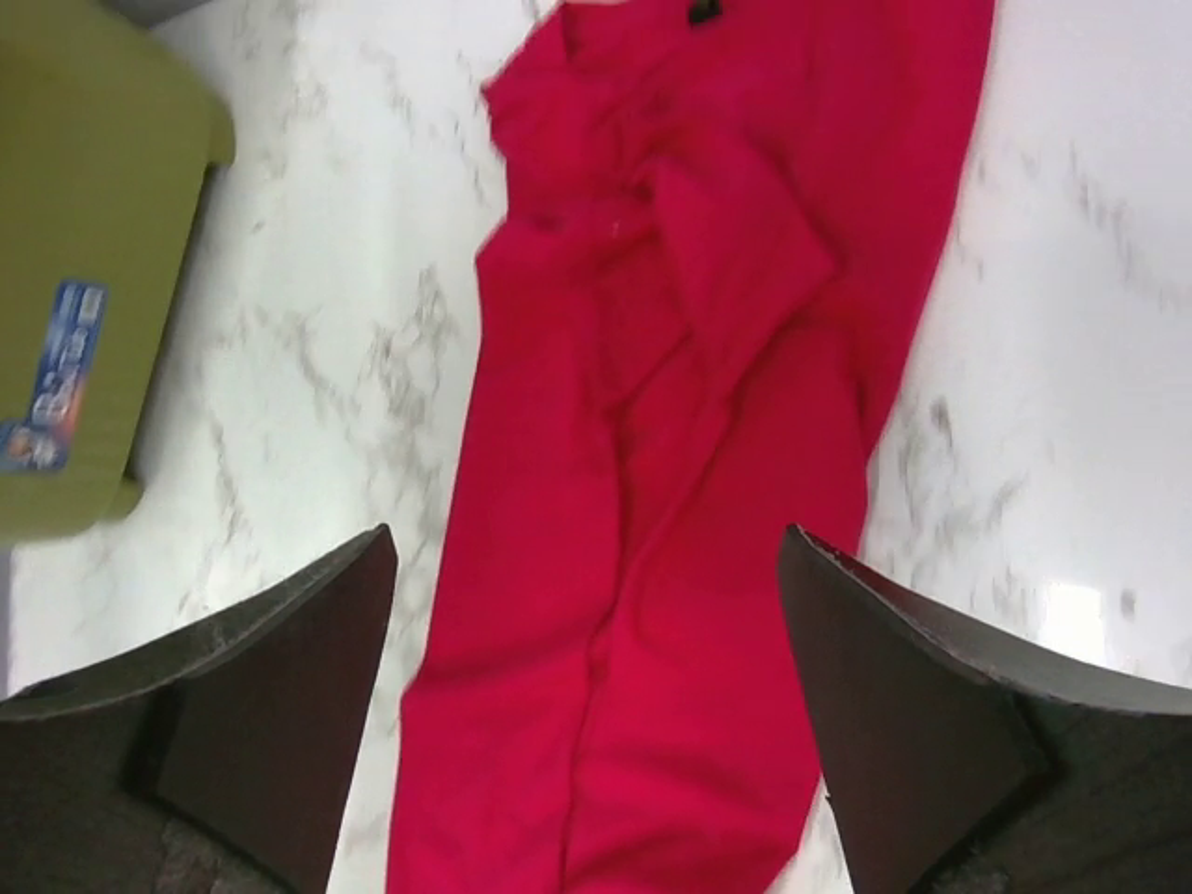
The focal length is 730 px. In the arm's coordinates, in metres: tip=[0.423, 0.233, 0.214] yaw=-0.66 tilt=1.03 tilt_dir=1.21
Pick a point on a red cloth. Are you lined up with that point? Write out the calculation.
Red cloth: pixel (710, 259)
Where the gripper would land if lowered straight down: (779, 531)
Offset right in the picture ≈ -0.021 m
Offset up in the picture ≈ 0.119 m
Picture right, in the arm's axes = (cos(yaw), sin(yaw)) = (cos(-0.66), sin(-0.66)) = (0.790, -0.613)
Picture up, in the arm's axes = (-sin(yaw), cos(yaw)) = (0.613, 0.790)
Move = offset right · picture right + offset up · picture up = -0.021 · (0.790, -0.613) + 0.119 · (0.613, 0.790) = (0.056, 0.107) m
Target = tip + move = (0.423, 0.233) + (0.056, 0.107) = (0.479, 0.340) m
Distance to move = √(0.056² + 0.107²) = 0.121 m
Lined up (within 0.02 m)? 0.121 ≥ 0.02, so no
